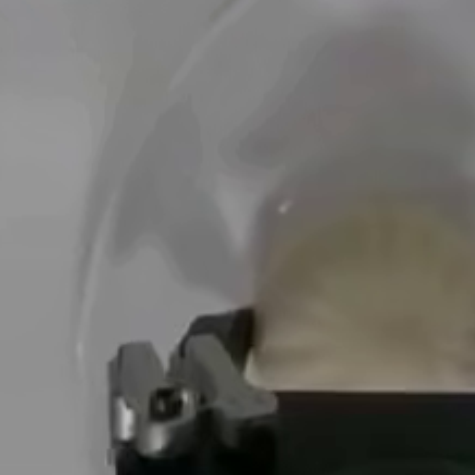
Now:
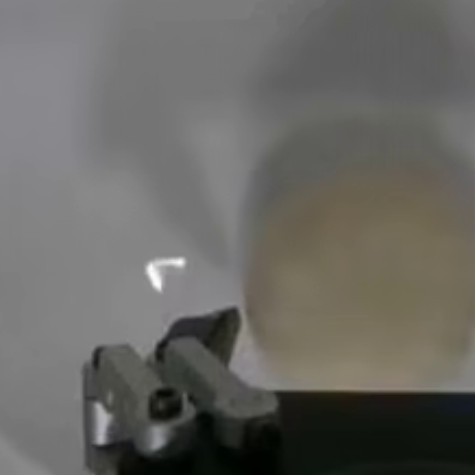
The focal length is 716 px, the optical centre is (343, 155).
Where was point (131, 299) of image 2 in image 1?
out of view
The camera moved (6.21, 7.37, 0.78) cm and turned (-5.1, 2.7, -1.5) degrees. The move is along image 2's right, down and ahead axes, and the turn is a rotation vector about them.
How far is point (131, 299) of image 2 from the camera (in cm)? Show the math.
Same point in image 1: out of view, so can't triangulate
Estimated depth ≈ 24.3 cm
